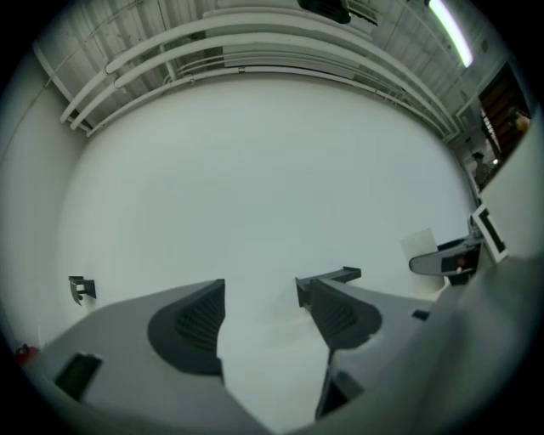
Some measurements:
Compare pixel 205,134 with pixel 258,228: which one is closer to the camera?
Pixel 258,228 is closest.
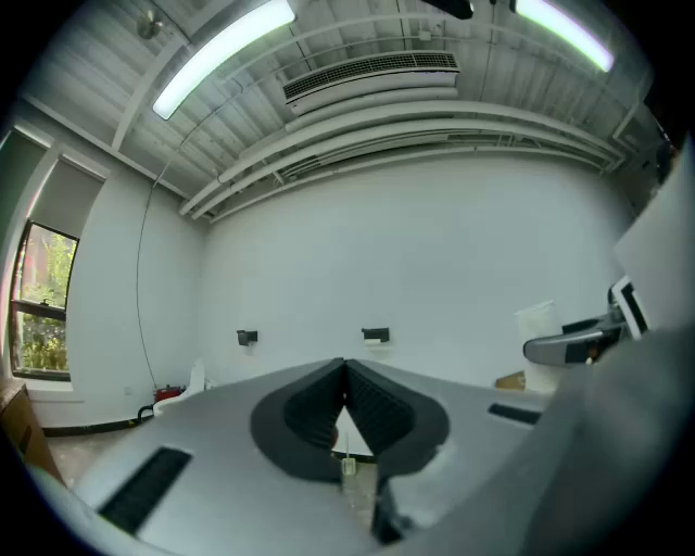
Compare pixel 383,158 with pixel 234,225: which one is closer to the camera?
Pixel 383,158 is closest.
